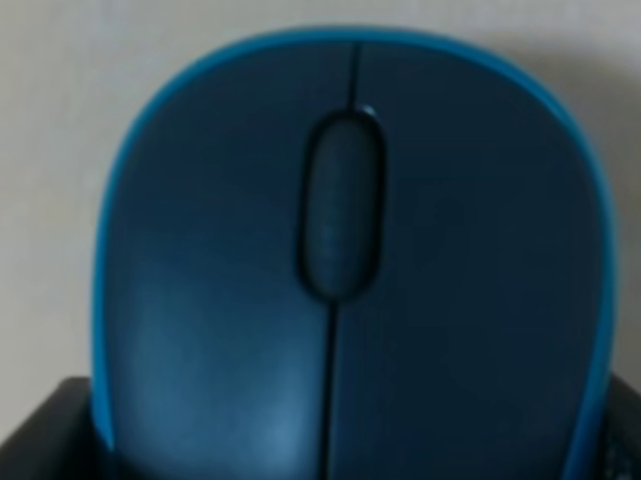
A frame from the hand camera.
measured depth of the spot at pixel x=79, y=50: 165 mm.
3D distance between the spot at pixel x=212, y=189 and the small teal-and-black mouse located at x=351, y=297: 20 mm.
the spot at pixel x=425, y=330 z-depth: 101 mm.
closer to viewer the spot at pixel x=148, y=69 vs the spot at pixel x=112, y=435: The spot at pixel x=112, y=435.
the small teal-and-black mouse located at x=351, y=297 z-depth: 101 mm.
